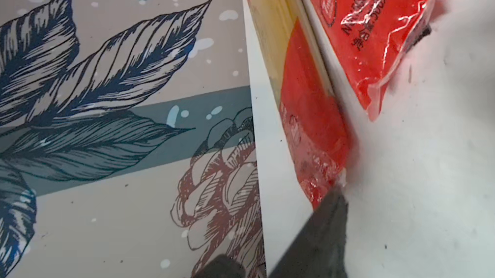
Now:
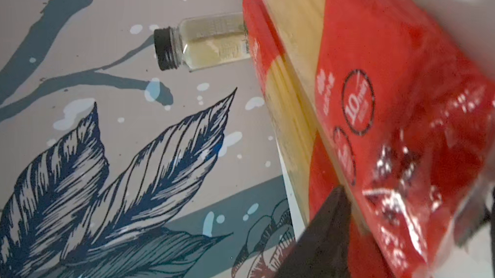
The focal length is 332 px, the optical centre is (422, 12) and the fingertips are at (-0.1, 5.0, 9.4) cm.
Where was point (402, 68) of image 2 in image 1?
out of view
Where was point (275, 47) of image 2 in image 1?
out of view
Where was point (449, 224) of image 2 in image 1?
[406, 33]
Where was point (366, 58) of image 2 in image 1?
out of view
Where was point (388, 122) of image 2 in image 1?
out of view
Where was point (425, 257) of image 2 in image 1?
[383, 67]
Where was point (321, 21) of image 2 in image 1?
out of view
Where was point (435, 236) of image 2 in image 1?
[394, 45]
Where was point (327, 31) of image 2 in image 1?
out of view
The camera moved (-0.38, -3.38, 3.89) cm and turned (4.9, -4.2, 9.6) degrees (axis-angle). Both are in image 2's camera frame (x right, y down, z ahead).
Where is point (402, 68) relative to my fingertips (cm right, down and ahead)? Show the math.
Same point in image 1: out of view, so can't triangulate
Depth by eye ≈ 9.9 cm
Right of the camera ≈ -0.6 cm
Down from the camera ≈ 1.5 cm
From the fingertips = (right, down, depth) - fingertips = (-0.6, 1.5, 9.9) - (-0.1, 5.0, 9.4) = (-0.5, -3.5, 0.5) cm
Between the fingers? no
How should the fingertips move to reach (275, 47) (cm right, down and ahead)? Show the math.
Same point in image 1: out of view, so can't triangulate
Depth by eye ≈ 27.0 cm
Right of the camera ≈ -12.0 cm
Down from the camera ≈ 2.7 cm
From the fingertips = (right, down, depth) - fingertips = (-12.0, 2.7, 27.0) - (-0.1, 5.0, 9.4) = (-11.9, -2.3, 17.6) cm
Between the fingers? no
